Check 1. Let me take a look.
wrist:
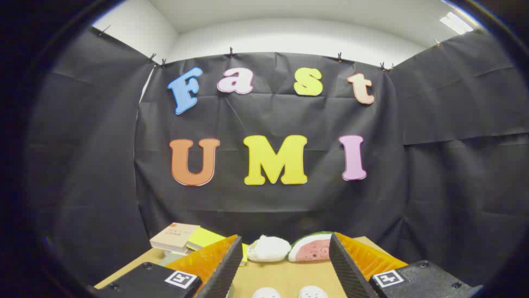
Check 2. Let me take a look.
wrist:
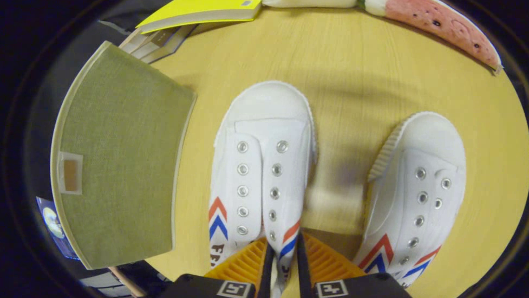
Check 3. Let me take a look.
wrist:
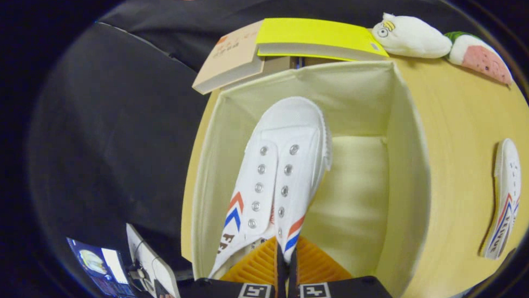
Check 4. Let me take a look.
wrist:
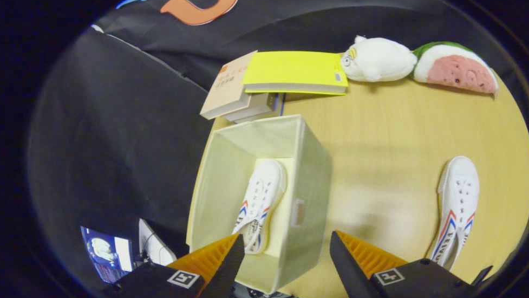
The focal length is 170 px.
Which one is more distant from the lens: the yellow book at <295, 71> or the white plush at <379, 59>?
The more distant is the yellow book.
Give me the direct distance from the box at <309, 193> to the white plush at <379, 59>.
I get 365mm.
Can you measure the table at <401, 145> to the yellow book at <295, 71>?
About 323mm apart.
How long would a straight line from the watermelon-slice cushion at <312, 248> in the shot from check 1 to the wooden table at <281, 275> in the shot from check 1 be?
Around 177mm, point to point.
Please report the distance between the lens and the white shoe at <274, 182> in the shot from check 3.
The white shoe at <274, 182> in the shot from check 3 sits about 130mm away.
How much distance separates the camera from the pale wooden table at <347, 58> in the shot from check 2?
157mm or so.
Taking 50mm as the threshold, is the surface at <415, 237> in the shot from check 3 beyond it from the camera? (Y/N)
Y
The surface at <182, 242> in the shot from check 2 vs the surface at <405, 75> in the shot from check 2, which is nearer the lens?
The surface at <405, 75> in the shot from check 2, by the look of it.
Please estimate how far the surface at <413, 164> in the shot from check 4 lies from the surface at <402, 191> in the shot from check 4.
Estimated: 67mm.
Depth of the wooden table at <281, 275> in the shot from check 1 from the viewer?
462mm, roughly.
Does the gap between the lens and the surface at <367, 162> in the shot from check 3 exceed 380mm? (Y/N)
N
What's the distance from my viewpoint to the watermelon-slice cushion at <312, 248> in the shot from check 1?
Maybe 562mm.
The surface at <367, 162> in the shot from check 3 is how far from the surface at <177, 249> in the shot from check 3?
It's about 880mm.
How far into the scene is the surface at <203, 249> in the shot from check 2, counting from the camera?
The surface at <203, 249> in the shot from check 2 sits about 171mm away.
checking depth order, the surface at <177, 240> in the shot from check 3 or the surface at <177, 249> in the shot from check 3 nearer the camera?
The surface at <177, 249> in the shot from check 3, it seems.
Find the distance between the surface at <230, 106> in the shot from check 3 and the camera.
200mm from the camera.
